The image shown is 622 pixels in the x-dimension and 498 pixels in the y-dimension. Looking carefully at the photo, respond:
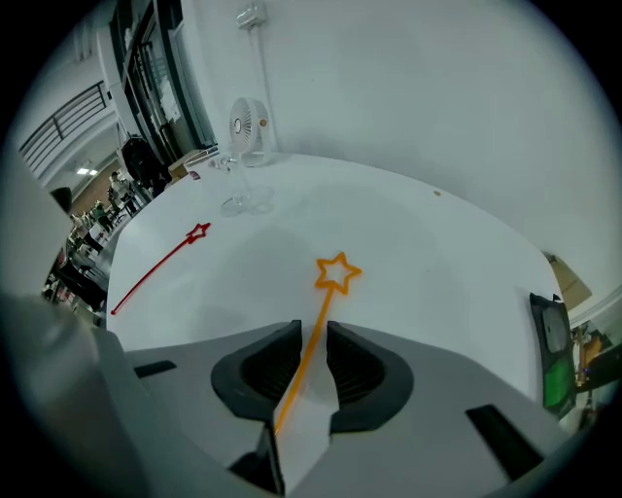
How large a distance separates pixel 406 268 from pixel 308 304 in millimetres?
105

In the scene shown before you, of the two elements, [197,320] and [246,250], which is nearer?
[197,320]

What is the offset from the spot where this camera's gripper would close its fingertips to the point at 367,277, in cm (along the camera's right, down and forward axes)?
(5.9, -2.6, 2.8)

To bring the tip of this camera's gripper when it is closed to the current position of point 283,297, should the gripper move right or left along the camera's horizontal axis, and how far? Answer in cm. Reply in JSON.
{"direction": "left", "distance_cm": 2.1}

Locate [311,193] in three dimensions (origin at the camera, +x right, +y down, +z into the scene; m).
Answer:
(-0.003, -0.096, 0.240)

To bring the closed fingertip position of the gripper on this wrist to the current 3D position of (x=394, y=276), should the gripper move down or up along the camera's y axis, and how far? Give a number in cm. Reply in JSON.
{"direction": "up", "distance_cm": 2.6}

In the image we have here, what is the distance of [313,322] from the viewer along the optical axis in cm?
11.4

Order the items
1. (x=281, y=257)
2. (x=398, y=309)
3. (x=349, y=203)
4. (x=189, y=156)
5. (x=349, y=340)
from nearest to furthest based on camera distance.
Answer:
(x=349, y=340), (x=398, y=309), (x=281, y=257), (x=349, y=203), (x=189, y=156)

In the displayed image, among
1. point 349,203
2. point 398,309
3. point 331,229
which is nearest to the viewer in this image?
point 398,309

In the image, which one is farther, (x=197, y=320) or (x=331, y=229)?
(x=331, y=229)

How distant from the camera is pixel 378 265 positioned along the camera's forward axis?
0.142 meters

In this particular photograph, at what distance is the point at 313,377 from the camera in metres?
0.087

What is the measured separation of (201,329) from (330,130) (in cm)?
51.4

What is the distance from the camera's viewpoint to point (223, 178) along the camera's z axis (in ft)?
0.564

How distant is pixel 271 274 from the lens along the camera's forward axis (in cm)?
14.7

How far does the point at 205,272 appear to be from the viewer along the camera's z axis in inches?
6.07

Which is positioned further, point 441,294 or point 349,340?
point 441,294

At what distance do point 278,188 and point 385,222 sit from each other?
19.8 centimetres

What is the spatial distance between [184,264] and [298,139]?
48.5cm

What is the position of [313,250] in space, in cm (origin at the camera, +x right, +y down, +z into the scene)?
(0.0, 0.1, 16.2)

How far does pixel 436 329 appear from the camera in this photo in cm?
9.4

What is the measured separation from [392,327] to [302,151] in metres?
0.542

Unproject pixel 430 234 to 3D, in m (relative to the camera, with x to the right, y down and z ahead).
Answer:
(0.150, -0.019, 0.160)

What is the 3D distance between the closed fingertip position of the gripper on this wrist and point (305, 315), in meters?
0.012

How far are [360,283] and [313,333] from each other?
2.39 inches

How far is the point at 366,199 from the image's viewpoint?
215mm

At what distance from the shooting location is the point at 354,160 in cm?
39.1
